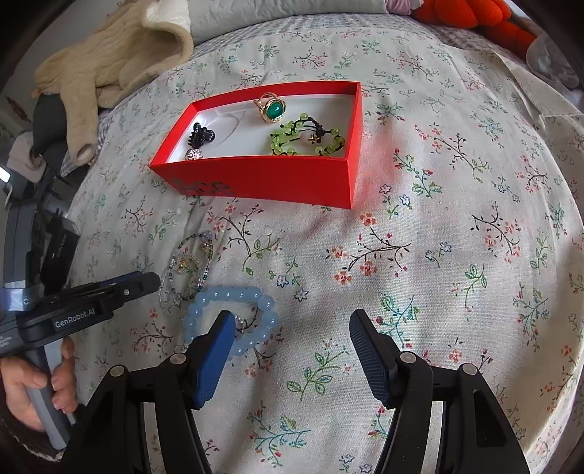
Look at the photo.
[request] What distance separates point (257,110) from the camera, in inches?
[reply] It's roughly 6.9 in from the lens.
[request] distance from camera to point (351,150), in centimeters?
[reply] Close to 12.3 cm.
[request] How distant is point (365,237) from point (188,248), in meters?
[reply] Best guess: 0.156 m.
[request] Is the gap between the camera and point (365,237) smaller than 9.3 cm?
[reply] nope
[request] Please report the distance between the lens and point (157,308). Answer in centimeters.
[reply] Depth: 18.8 cm.
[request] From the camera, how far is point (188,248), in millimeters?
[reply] Its depth is about 196 mm.
